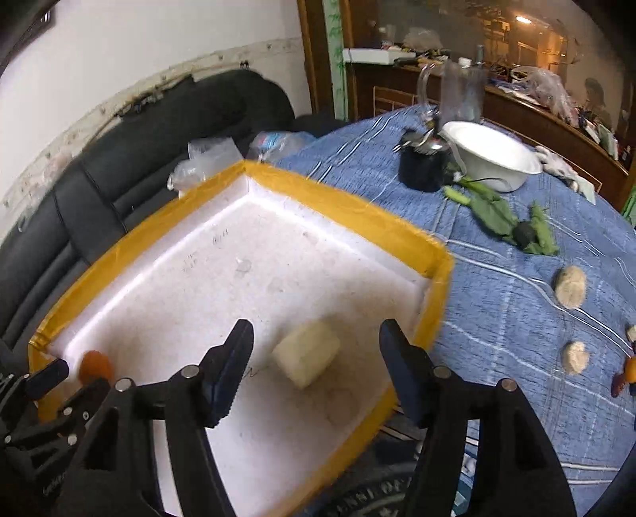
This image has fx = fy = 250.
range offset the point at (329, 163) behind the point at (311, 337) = 171 mm
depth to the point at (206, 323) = 167 mm
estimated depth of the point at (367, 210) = 182 mm
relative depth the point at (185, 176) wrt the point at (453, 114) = 178 mm
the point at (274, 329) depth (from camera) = 163 mm
